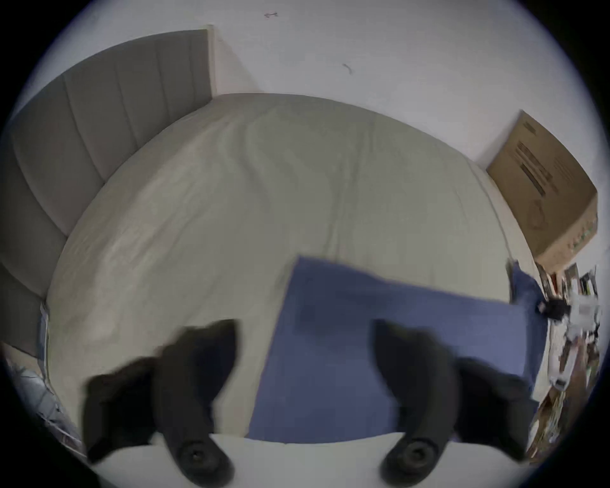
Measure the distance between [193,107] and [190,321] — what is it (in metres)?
0.767

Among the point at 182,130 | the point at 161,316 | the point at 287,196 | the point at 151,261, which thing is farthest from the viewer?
the point at 182,130

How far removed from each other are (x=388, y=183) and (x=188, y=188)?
0.353m

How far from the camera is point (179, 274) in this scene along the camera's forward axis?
17.4 cm

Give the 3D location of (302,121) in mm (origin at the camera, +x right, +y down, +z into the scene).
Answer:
(-6, -337, 421)

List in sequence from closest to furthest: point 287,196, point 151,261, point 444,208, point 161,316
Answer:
point 161,316 → point 151,261 → point 287,196 → point 444,208

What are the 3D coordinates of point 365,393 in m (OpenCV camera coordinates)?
(0.060, 0.147, 0.133)

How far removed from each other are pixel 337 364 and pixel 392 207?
24.3cm

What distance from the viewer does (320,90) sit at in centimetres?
58.2

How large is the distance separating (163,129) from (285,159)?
0.479 m

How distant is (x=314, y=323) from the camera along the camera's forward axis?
0.167m

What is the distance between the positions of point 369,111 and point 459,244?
26.62 inches

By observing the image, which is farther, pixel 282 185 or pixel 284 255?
pixel 282 185

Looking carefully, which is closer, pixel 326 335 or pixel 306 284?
pixel 326 335

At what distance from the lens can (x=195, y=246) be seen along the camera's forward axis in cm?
19.5

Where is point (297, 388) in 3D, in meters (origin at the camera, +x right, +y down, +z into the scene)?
(-0.007, 0.132, 0.132)

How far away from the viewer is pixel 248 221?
0.728 feet

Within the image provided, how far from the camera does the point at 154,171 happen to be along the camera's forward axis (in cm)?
26.3

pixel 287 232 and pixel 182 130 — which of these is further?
pixel 182 130

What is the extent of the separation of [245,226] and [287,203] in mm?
67

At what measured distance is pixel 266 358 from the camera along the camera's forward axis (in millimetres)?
145

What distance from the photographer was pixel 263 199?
9.62 inches

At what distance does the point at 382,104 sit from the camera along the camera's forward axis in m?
0.581
